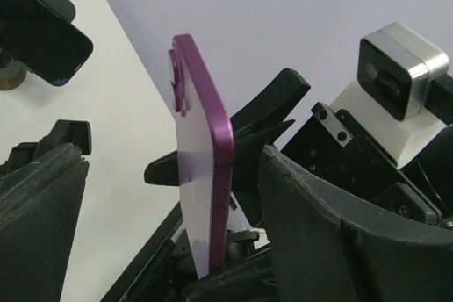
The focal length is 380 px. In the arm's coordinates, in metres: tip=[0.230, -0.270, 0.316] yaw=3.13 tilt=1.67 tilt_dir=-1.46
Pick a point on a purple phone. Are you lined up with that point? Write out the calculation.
Purple phone: at (200, 115)
Spot straight below the gripper: (169, 150)
Offset right in the image ≈ -0.004 m
Offset up in the image ≈ 0.005 m
Image right, in the arm's axes = (cos(yaw), sin(yaw)) = (cos(3.13), sin(3.13)) = (-1.000, 0.012)
Image up, in the arm's axes = (-sin(yaw), cos(yaw)) = (-0.012, -1.000)
Move = offset right × image right + offset up × image up = -0.004 × (-1.000, 0.012) + 0.005 × (-0.012, -1.000) = (0.004, -0.005) m
Goal = tip + move = (0.230, -0.270) + (0.004, -0.005) = (0.234, -0.275) m
Distance to move = √(0.004² + (-0.005)²) = 0.006 m
Lined up (within 0.02 m)? 0.006 < 0.02, so yes
